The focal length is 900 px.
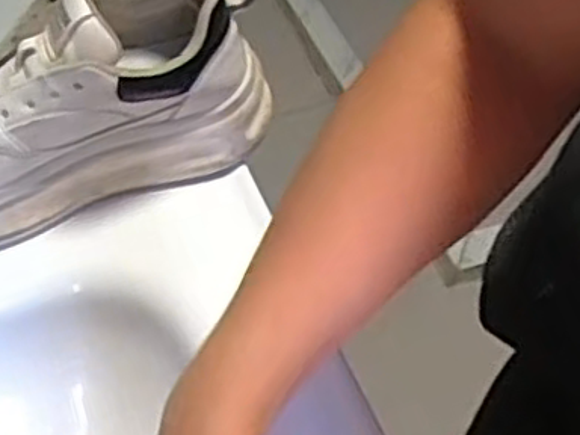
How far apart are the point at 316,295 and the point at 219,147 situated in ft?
0.714

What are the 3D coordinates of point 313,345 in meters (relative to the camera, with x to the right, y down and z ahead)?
(0.008, 0.049, 0.358)

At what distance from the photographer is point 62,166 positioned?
0.511m

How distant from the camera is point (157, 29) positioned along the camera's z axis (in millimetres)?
555

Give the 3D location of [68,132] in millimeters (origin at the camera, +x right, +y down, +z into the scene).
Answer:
(-122, -47, 487)

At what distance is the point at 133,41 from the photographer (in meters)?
0.558

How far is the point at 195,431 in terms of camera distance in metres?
0.346

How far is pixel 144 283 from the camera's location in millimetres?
553

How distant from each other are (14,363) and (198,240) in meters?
0.137

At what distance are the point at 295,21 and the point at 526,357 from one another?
4.228ft

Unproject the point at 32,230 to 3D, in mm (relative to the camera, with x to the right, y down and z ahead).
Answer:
(-154, 8, 527)

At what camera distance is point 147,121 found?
51.4cm

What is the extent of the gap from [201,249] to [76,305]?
0.285ft

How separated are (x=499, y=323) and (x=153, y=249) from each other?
0.201 m

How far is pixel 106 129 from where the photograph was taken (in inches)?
19.69

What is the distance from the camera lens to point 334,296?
359 millimetres

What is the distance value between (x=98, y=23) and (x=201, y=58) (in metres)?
0.064

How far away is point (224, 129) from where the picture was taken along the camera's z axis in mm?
546
